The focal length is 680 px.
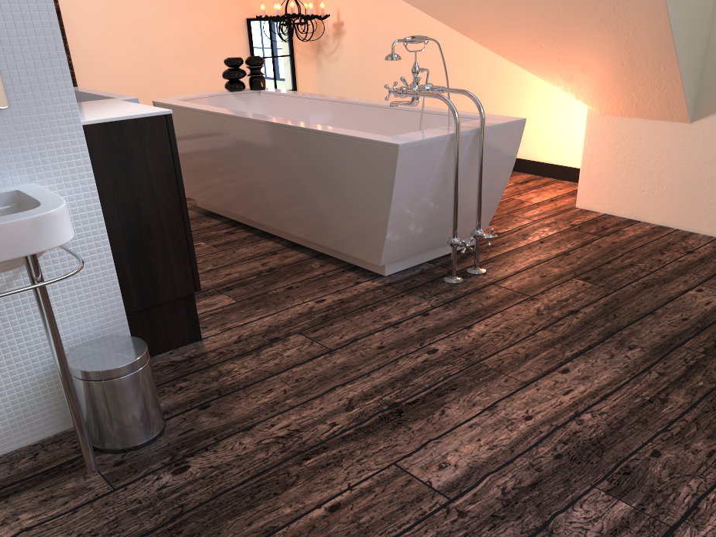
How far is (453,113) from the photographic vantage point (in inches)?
109

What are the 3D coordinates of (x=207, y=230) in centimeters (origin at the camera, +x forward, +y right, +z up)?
(388, -85, 21)

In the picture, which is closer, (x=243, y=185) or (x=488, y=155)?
(x=488, y=155)

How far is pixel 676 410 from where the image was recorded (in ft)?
6.67

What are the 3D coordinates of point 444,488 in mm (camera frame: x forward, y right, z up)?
(1752, 227, -573)

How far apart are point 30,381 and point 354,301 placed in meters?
1.32

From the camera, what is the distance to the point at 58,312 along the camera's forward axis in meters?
1.93

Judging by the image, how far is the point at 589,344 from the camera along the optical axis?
96.3 inches

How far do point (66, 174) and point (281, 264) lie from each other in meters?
1.56

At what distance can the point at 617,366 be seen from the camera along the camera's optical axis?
7.51 ft

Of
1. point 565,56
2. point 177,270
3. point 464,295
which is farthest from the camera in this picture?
point 565,56

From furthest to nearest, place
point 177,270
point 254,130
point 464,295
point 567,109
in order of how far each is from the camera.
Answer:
1. point 567,109
2. point 254,130
3. point 464,295
4. point 177,270

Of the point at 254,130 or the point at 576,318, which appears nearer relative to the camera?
the point at 576,318

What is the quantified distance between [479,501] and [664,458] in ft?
1.80

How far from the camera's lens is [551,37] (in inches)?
139

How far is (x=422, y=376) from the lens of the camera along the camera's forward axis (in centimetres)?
227

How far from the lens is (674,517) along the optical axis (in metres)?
1.62

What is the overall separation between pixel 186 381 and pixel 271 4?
456 cm

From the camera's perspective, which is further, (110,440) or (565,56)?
(565,56)

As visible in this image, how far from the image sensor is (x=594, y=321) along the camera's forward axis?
8.59ft

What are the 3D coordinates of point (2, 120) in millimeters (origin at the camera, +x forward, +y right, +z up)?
(1707, -871, 362)

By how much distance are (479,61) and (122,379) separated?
3926 mm

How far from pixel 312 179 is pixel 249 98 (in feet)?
5.18
